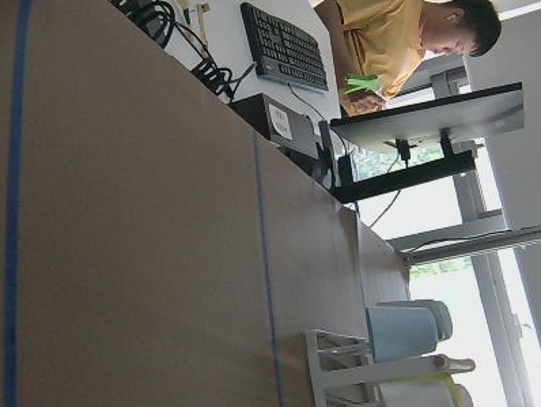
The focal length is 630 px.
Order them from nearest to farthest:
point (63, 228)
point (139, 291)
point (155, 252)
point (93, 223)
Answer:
1. point (63, 228)
2. point (93, 223)
3. point (139, 291)
4. point (155, 252)

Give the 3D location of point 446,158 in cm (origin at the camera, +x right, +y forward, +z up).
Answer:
(35.3, 126.6, 9.0)

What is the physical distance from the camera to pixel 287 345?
78.8 centimetres

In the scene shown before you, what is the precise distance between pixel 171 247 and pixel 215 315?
0.093 meters

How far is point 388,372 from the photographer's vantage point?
0.789 m

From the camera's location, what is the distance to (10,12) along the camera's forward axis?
1.538 ft

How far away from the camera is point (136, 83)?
0.608 m

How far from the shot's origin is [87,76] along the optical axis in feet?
1.766

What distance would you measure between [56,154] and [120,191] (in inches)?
3.02

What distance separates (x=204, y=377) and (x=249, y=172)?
0.968 feet

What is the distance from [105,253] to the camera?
1.670 ft

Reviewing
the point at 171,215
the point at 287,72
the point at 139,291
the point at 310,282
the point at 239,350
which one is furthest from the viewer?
the point at 287,72

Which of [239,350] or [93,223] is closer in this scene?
[93,223]

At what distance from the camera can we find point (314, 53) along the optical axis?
1.546 meters

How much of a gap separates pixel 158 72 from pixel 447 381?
0.547 meters

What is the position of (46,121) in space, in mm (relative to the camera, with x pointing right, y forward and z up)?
(-169, 479, 62)

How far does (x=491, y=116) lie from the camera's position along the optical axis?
1.153 meters

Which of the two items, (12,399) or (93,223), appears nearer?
(12,399)

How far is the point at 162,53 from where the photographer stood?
0.667m

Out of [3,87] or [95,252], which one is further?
[95,252]

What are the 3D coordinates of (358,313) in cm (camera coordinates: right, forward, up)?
(15.1, 109.0, -19.0)

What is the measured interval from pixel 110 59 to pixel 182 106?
121mm

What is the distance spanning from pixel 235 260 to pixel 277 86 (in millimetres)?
660
